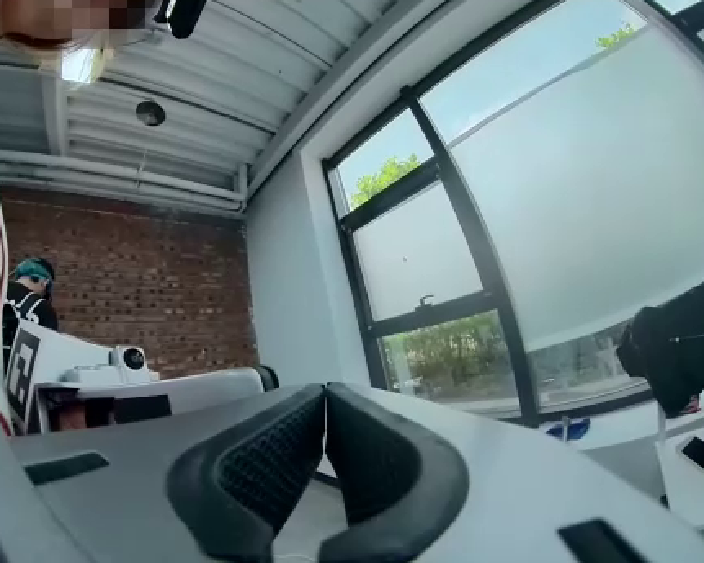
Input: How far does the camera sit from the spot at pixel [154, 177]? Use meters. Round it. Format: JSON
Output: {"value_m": 1.58}
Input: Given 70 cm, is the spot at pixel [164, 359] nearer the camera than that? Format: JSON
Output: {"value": false}
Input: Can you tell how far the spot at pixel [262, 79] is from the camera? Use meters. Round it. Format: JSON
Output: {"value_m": 1.42}
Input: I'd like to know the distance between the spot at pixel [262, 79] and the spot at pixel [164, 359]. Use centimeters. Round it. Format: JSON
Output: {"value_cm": 234}
